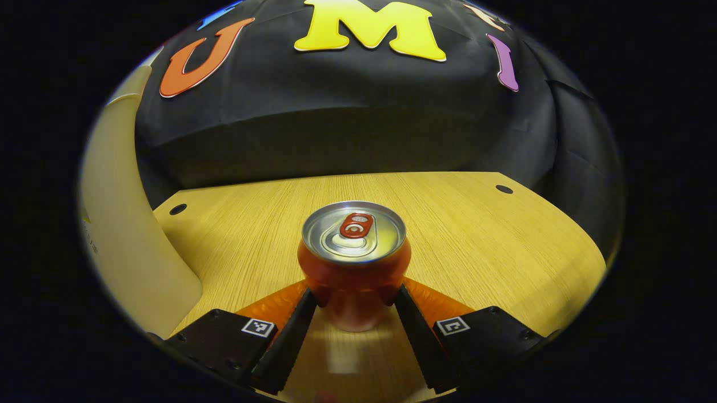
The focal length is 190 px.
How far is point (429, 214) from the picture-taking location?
0.283 metres

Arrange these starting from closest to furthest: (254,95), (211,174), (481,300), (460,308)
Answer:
(460,308) → (481,300) → (254,95) → (211,174)

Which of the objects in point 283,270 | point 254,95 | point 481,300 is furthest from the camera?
point 254,95

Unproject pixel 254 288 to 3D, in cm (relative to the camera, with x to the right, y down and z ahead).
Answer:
(-11.4, 10.7, 15.4)

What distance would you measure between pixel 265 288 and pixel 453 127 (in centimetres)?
51.4

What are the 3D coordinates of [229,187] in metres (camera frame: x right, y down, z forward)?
(-0.336, -0.044, 0.392)

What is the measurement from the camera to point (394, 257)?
77 mm

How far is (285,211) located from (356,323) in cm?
24.7

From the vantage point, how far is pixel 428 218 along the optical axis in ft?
0.889

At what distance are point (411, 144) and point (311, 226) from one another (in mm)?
385

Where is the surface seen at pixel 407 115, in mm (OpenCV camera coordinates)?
(108, -217, 354)

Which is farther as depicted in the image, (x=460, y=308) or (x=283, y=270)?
(x=283, y=270)

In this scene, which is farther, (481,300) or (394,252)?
(481,300)

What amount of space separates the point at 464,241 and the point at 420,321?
0.188m

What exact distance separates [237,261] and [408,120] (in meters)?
0.433

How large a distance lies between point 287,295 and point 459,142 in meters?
0.505

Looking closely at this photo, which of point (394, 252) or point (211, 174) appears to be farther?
point (211, 174)

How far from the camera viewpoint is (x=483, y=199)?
328mm

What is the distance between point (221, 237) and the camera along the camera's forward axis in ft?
0.740

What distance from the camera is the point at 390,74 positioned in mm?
297

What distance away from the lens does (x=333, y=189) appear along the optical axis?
373 mm

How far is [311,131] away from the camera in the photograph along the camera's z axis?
0.354 metres

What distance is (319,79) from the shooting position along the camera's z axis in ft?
0.944
